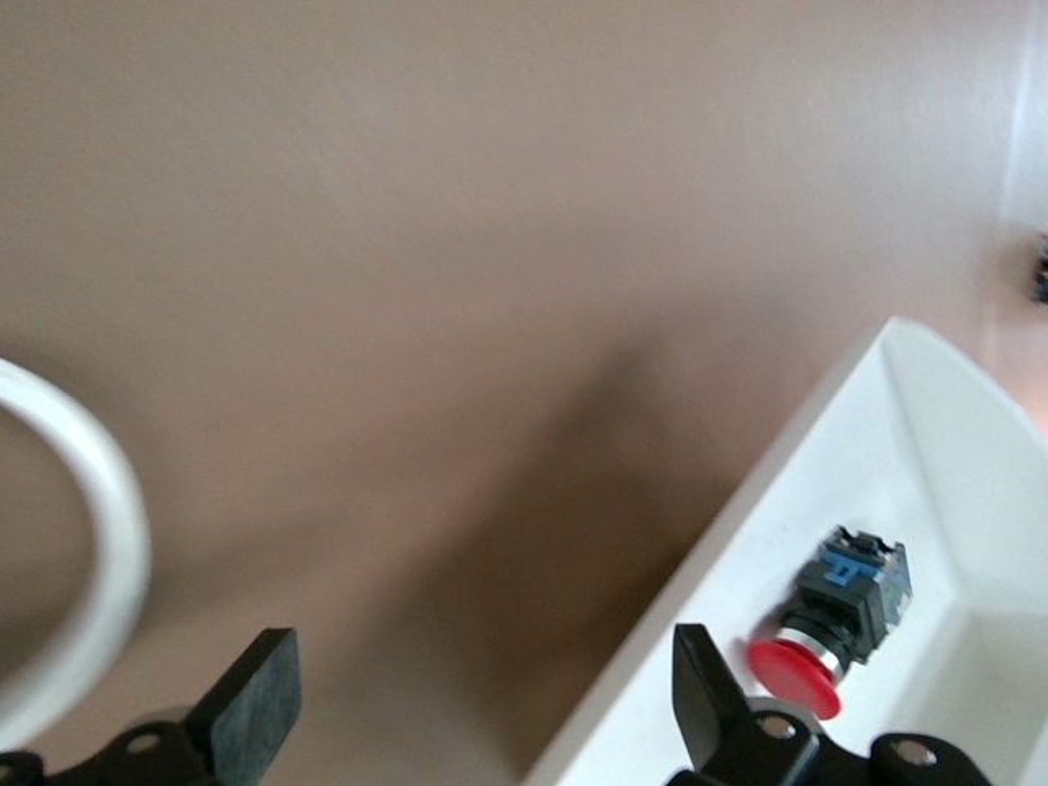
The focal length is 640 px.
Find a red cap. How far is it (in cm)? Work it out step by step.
Position in the image: (791, 672)
Edge pixels: (747, 650), (838, 696)
Span in the image = sqrt((838 - 747)**2 + (696 - 650)**2) = 102 px
Physical span ~ 4.3 cm
Distance = focal length * physical span / span in the image = 640 * 4.3 / 102 = 27.0 cm
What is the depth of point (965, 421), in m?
0.32
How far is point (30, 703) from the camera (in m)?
0.24
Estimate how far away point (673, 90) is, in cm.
37.0
